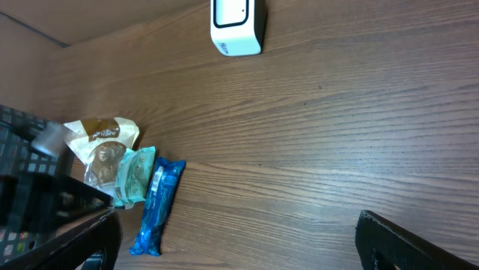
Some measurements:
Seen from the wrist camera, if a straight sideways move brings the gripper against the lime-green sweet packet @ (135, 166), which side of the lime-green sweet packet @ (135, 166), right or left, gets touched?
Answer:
right
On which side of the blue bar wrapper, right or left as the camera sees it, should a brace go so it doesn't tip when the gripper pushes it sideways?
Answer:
left
